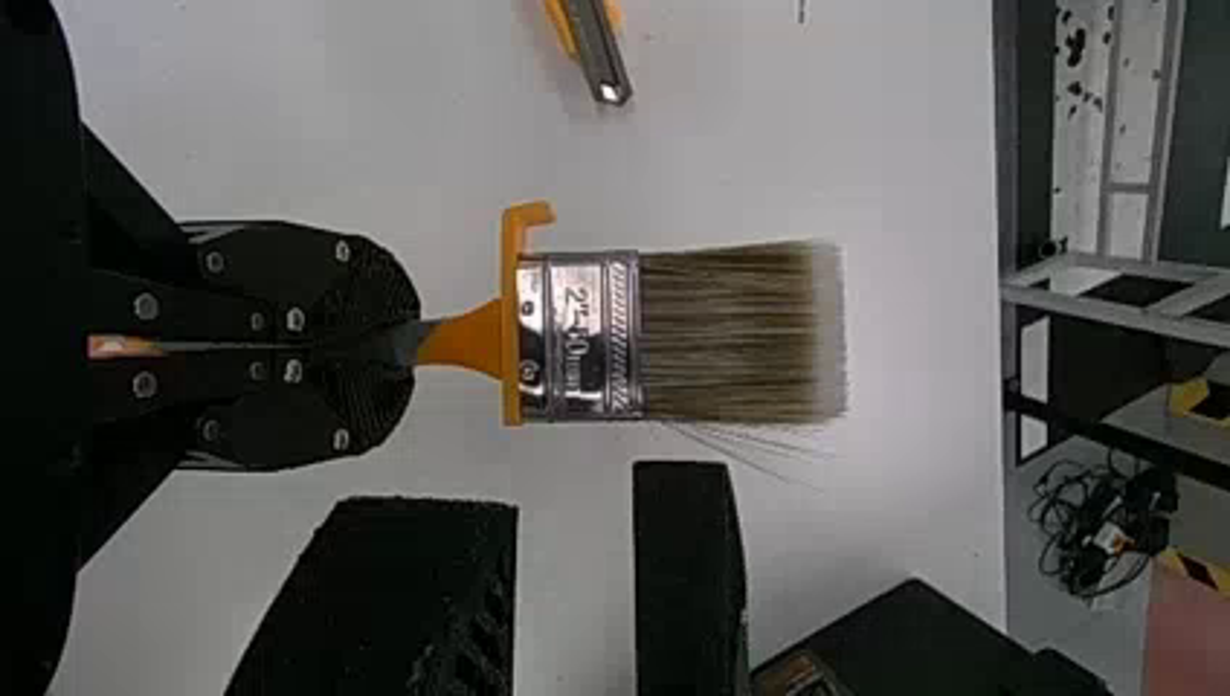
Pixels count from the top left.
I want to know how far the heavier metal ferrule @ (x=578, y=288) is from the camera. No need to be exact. 18 cm.
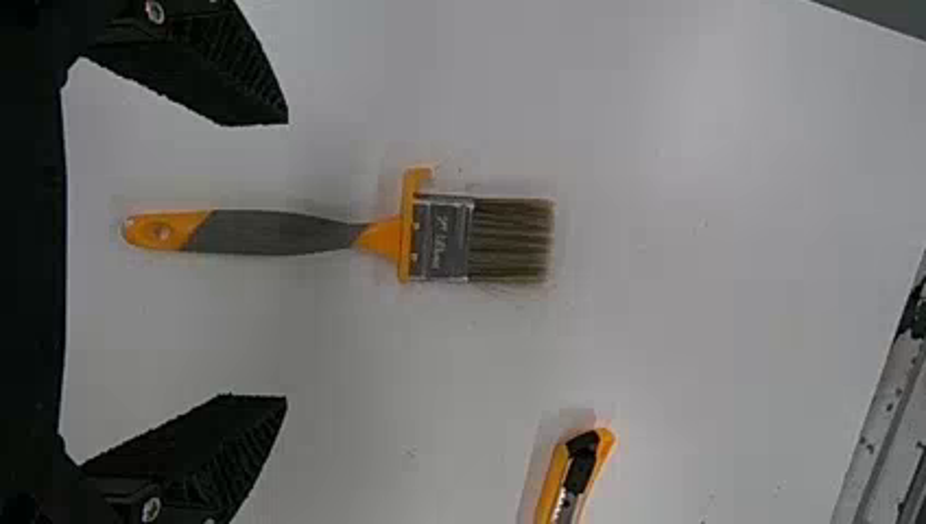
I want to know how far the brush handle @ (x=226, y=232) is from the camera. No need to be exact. 24 cm.
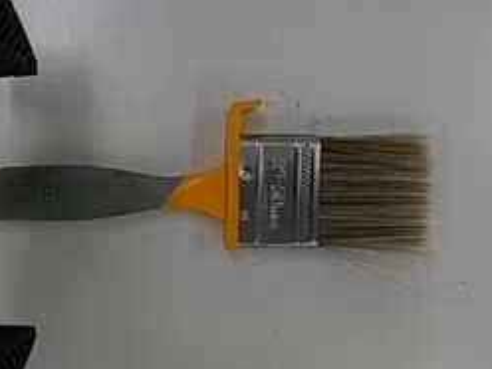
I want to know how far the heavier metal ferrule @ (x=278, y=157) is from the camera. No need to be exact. 18 cm.
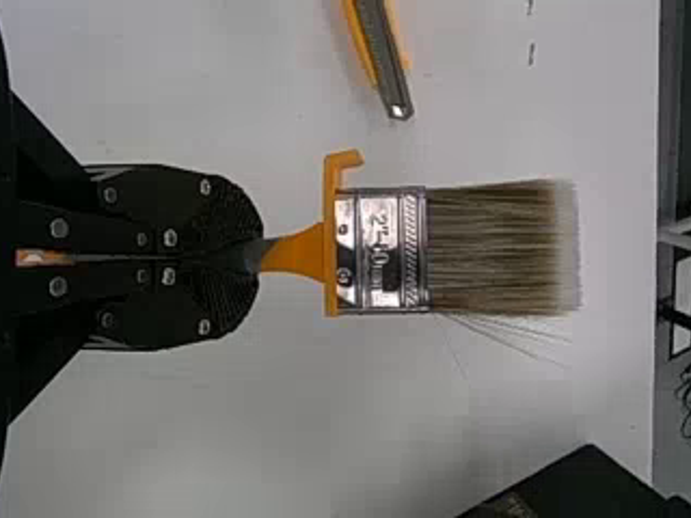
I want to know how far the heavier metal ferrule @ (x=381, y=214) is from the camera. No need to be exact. 18 cm.
